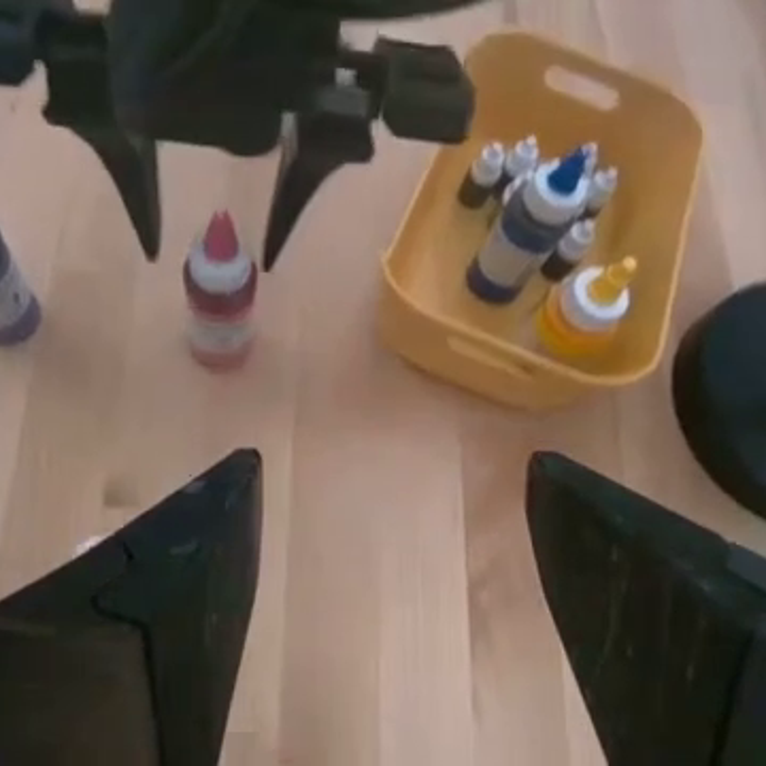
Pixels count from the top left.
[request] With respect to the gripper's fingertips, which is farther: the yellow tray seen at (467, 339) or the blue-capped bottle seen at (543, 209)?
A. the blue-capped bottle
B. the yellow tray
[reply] A
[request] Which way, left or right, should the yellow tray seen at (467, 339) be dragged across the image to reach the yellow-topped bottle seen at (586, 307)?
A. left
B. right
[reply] B
